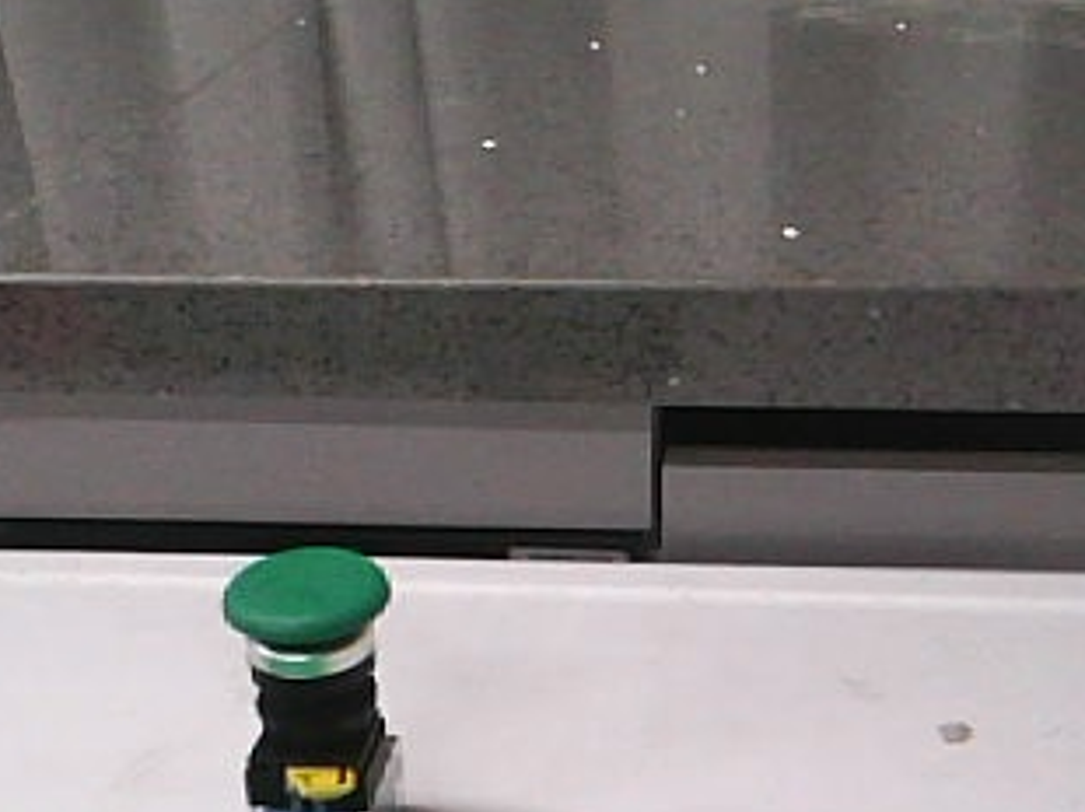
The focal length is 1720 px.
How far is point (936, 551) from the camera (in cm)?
55.3
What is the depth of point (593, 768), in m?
0.456
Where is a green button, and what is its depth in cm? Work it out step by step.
Position in the image: (306, 596)
Edges: (225, 618), (385, 578)
Span in the image = sqrt((385 - 225)^2 + (618 - 578)^2) = 165 px
Physical span: about 3.7 cm
Distance from the camera = focal length * physical span / span in the image = 1720 * 3.7 / 165 = 38.6 cm
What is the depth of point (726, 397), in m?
0.519
